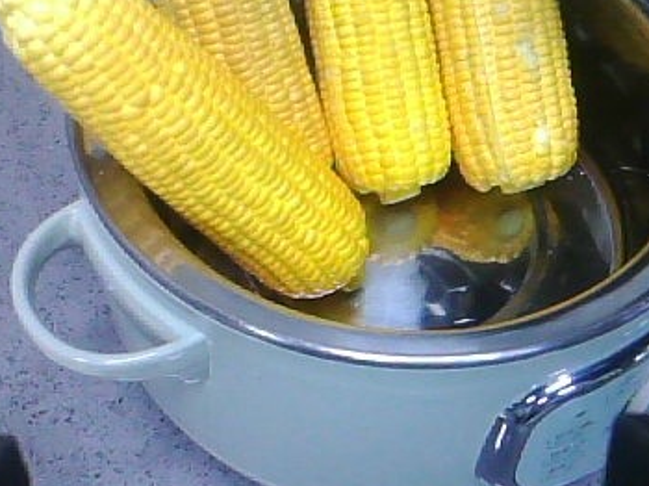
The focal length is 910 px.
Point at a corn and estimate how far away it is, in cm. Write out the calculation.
Pixel: (147, 93)
Edge pixels: (104, 143), (194, 43)
Apparent size = √((194 − 104)² + (143 − 43)²) = 135 px
True size ≈ 4.3 cm
Depth = focal length × true size / apparent size = 910 × 4.3 / 135 = 29.0 cm
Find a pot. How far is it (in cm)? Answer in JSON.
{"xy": [460, 384], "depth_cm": 26.7}
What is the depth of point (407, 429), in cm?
28.3
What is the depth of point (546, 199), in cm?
40.2
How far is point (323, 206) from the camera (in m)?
0.326
